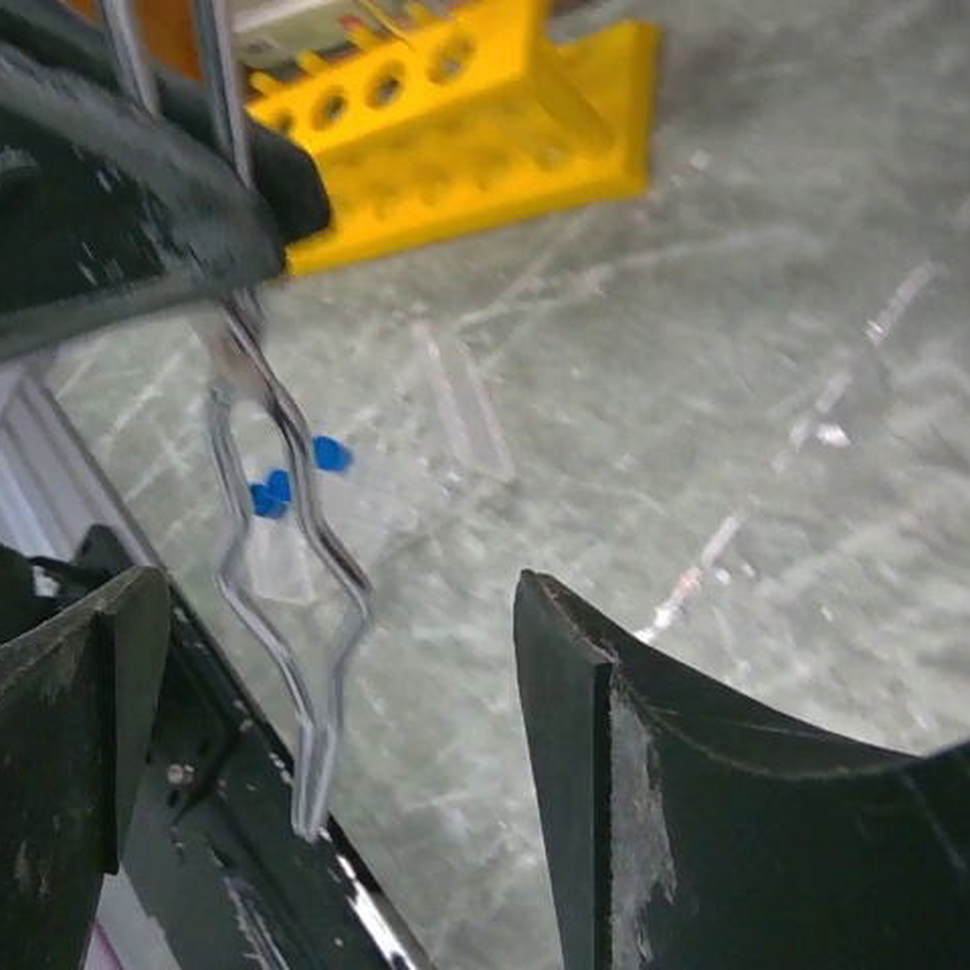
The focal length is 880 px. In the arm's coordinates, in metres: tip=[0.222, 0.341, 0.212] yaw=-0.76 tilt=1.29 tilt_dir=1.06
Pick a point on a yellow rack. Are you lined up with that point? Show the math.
Yellow rack: at (473, 122)
Spot straight below the gripper: (750, 684)
Error right in the picture ~ -0.054 m
Error up in the picture ~ 0.216 m
Picture right, in the arm's axes = (cos(yaw), sin(yaw)) = (cos(-0.76), sin(-0.76)) = (0.725, -0.689)
Picture up, in the arm's axes = (-sin(yaw), cos(yaw)) = (0.689, 0.725)
Move = error right * picture right + error up * picture up = -0.054 * (0.725, -0.689) + 0.216 * (0.689, 0.725) = (0.110, 0.194) m
Goal = tip + move = (0.222, 0.341) + (0.110, 0.194) = (0.332, 0.535) m
Length of the move = sqrt(0.110**2 + 0.194**2) = 0.223 m
Lined up (within 0.02 m)? 0.223 >= 0.02, so no
